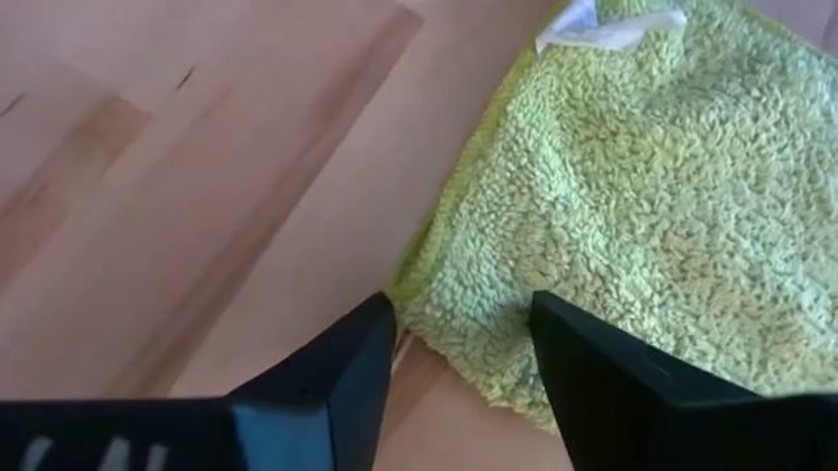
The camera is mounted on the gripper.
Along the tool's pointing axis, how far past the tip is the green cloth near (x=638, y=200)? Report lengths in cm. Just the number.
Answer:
2.2
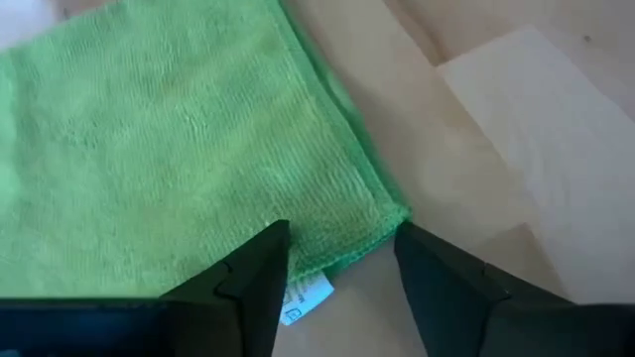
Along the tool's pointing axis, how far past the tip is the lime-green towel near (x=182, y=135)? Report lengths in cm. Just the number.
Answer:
4.6
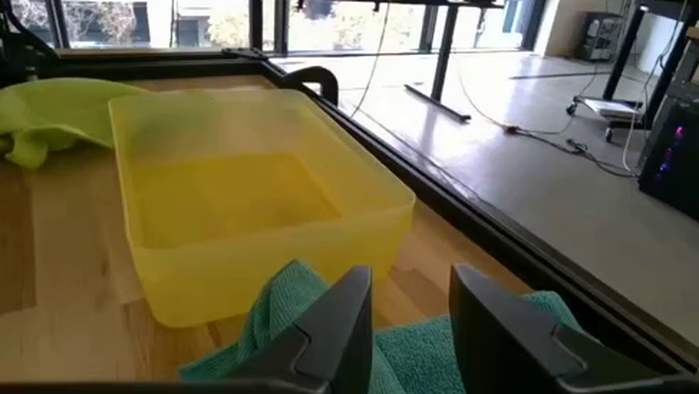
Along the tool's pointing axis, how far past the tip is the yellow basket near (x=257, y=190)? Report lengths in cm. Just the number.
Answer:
32.1
